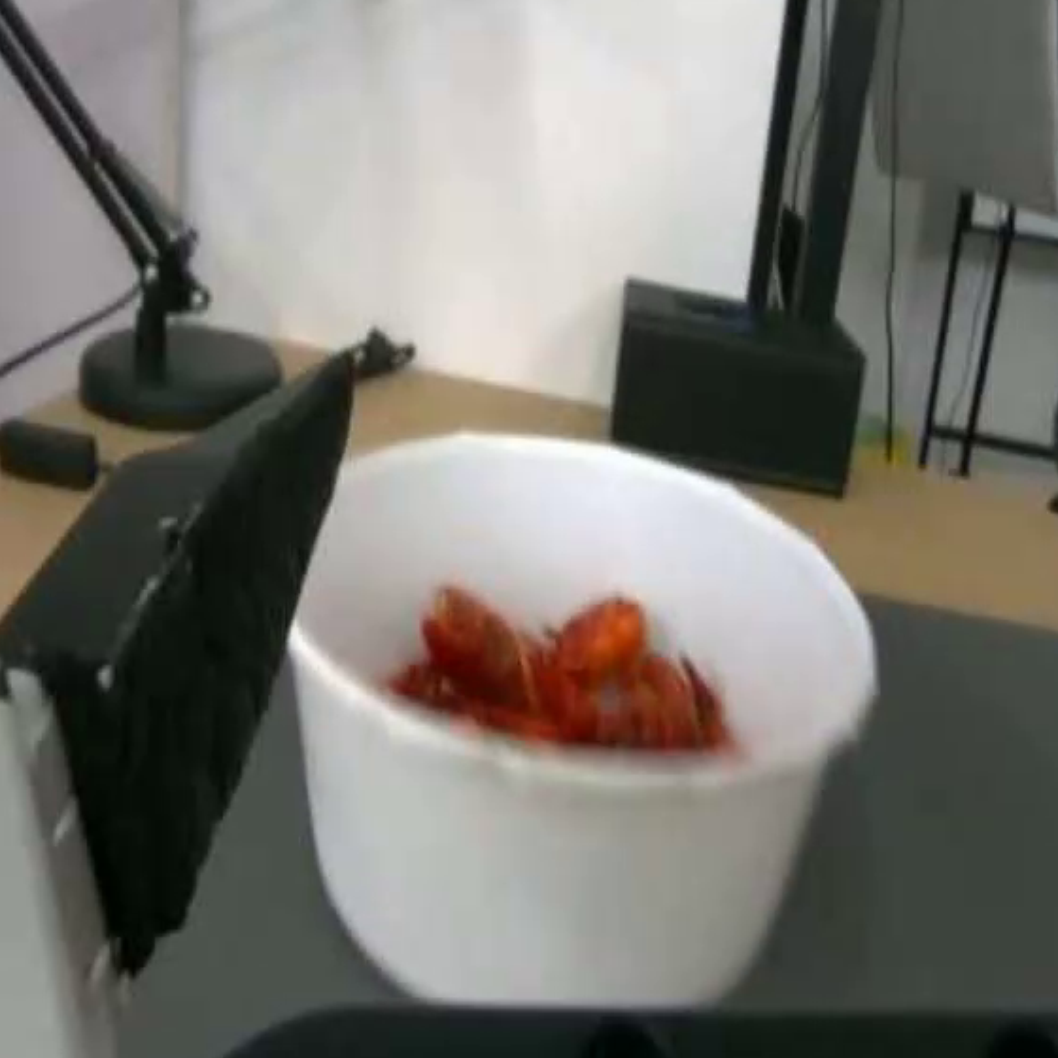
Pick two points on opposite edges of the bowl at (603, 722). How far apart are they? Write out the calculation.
Actual size ≈ 18.5 cm
Endpoints: (300, 713), (857, 731)
Size in the image = √((857 − 300)² + (731 − 713)²) = 557 px
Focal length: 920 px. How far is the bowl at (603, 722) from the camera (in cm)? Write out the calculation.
Depth = focal length × actual size ÷ size in the image = 920 × 18.5 ÷ 557 = 30.6 cm
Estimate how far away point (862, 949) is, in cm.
37.1
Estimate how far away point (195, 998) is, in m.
0.304
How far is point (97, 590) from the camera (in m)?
0.081
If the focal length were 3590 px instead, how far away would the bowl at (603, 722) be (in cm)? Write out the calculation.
Depth = focal length × actual size ÷ size in the image = 3590 × 18.5 ÷ 557 = 119.2 cm
